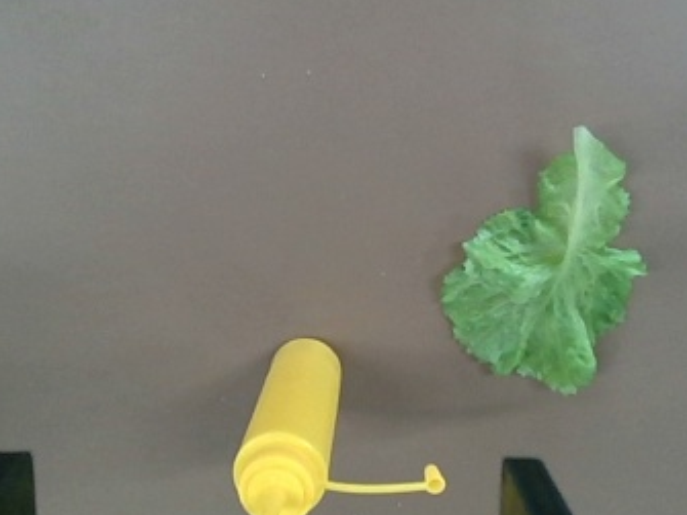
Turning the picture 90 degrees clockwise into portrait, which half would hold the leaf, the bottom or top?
bottom
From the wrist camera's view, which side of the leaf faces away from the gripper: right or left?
right
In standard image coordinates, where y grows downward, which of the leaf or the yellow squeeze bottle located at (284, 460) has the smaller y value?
the leaf
